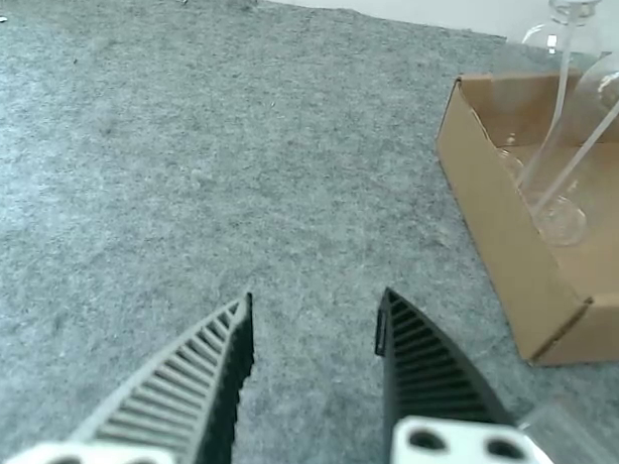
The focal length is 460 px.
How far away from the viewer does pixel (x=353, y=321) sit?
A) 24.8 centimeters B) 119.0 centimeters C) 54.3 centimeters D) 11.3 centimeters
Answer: A
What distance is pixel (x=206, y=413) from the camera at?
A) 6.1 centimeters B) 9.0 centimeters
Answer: B
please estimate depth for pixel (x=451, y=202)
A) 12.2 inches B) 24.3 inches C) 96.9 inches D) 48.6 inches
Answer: A
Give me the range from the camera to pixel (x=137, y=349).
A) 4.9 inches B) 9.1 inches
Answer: B
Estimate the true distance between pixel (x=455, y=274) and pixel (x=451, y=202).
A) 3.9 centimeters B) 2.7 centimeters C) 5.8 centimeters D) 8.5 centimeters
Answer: C
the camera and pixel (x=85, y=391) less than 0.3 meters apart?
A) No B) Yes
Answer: B
